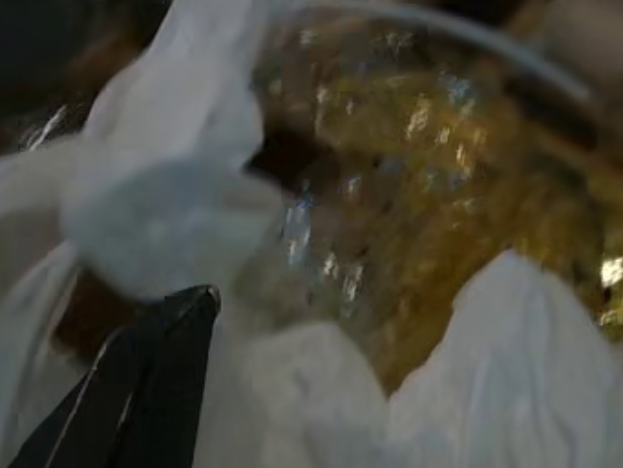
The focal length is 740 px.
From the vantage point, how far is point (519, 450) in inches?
3.59

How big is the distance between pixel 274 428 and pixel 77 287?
4.2 cm

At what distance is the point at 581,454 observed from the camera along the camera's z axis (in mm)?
90

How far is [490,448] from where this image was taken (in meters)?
0.09

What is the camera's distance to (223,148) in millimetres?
112

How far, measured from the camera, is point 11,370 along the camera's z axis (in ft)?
0.38

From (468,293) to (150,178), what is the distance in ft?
0.17

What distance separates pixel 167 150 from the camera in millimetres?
109

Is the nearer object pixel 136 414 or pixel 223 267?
pixel 136 414

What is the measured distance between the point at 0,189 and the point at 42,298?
0.75 inches

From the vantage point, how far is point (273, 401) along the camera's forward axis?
103mm

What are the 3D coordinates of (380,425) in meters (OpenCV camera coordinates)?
(0.009, 0.025, 0.097)

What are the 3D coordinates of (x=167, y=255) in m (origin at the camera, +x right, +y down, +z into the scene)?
(-0.022, 0.003, 0.116)

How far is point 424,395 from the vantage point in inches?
3.88

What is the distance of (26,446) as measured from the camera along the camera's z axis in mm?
77

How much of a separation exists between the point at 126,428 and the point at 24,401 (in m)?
0.04

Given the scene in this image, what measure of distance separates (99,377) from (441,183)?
0.338ft

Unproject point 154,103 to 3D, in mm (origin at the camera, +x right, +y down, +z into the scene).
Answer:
(-24, -20, 117)
